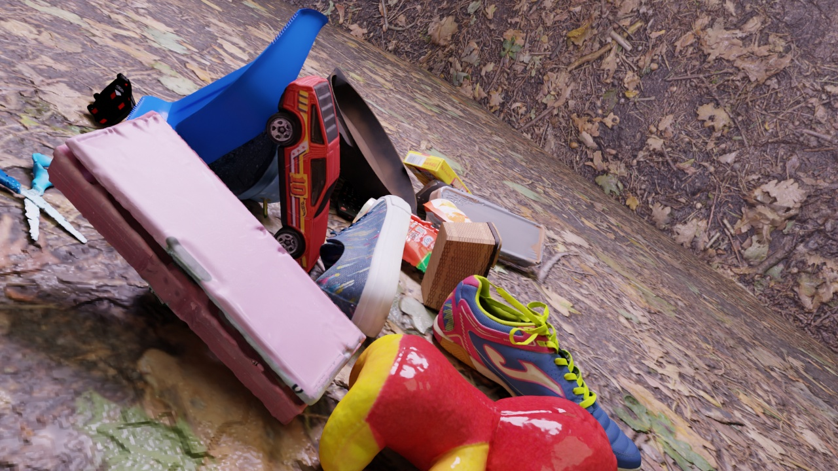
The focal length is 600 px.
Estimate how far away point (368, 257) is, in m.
0.586
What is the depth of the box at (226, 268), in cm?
41.8
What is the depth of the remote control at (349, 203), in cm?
83.8
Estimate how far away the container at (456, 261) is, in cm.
68.9
